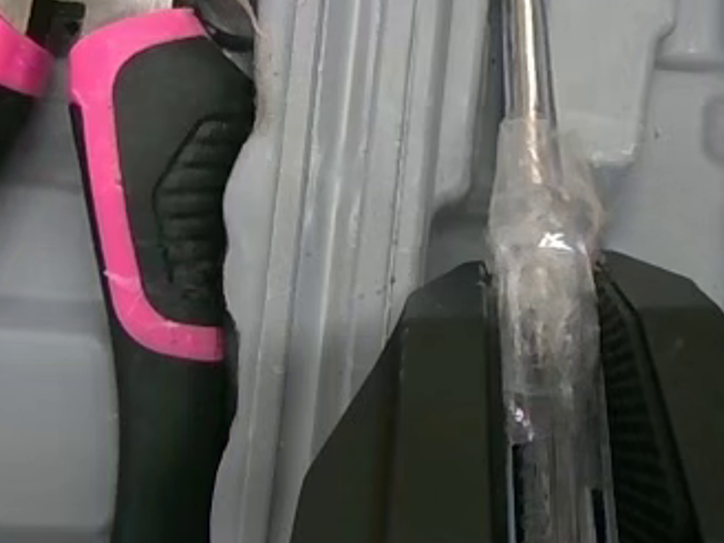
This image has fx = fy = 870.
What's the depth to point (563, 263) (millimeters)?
Depth: 92 mm.
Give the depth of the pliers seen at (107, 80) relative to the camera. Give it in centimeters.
Its depth is about 11 cm.
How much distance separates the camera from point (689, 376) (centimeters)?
The camera is 7 cm from point (689, 376).
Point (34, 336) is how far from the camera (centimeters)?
Close to 13 cm.
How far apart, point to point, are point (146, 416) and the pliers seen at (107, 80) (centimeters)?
Around 4 cm.
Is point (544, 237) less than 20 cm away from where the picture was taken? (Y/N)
Y
